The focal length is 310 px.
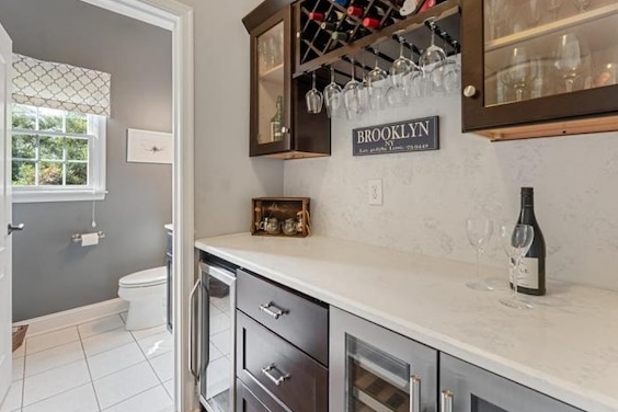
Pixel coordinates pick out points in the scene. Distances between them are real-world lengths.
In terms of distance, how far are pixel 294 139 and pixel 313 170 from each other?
0.32m

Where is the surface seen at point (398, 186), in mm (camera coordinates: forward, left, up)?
(1464, -418, 91)

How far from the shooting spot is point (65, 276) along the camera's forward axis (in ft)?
8.71

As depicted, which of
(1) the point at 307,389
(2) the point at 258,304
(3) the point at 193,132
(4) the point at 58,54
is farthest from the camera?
(4) the point at 58,54

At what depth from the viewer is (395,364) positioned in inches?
30.3

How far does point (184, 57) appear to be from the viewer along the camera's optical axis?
158 centimetres

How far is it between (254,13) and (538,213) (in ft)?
5.50

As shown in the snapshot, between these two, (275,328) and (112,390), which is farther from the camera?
(112,390)

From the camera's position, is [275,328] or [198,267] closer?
[275,328]

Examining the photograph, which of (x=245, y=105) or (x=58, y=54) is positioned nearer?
(x=245, y=105)

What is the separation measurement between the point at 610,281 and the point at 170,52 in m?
3.80

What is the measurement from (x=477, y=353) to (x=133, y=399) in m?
1.95

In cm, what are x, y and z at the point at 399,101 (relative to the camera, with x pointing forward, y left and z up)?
(132, -38, 45)

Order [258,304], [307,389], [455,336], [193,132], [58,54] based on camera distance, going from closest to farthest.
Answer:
[455,336] → [307,389] → [258,304] → [193,132] → [58,54]

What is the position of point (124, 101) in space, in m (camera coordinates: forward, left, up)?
(2.90, 1.77, 1.00)

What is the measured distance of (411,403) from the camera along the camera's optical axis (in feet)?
2.27

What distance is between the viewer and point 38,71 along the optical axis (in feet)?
7.81

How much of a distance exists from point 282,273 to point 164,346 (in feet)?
6.07

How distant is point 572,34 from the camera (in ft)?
2.69

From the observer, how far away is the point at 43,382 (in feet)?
6.20

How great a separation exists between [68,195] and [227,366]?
2.27 metres

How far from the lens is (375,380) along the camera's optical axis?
2.70 feet

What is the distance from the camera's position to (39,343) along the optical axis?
7.78 feet
